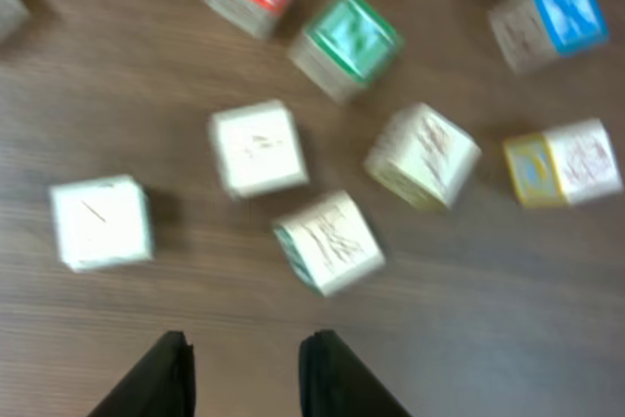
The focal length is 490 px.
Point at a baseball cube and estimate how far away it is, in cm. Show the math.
Position in the image: (562, 168)
Opposite edges: (554, 129), (572, 204)
Size in pixels = √((572 − 554)² + (204 − 129)²) = 77 px
True size ≈ 3.5 cm
Depth = focal length × true size / size in pixels = 490 × 3.5 / 77 = 22.3 cm
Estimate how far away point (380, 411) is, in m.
0.06
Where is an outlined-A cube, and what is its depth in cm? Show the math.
Position in the image: (347, 44)
Opposite edges: (313, 80), (378, 15)
Size in pixels = √((378 − 313)² + (80 − 15)²) = 92 px
True size ≈ 3.9 cm
Depth = focal length × true size / size in pixels = 490 × 3.9 / 92 = 20.8 cm
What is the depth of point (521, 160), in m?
0.23
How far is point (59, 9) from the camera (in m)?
0.22
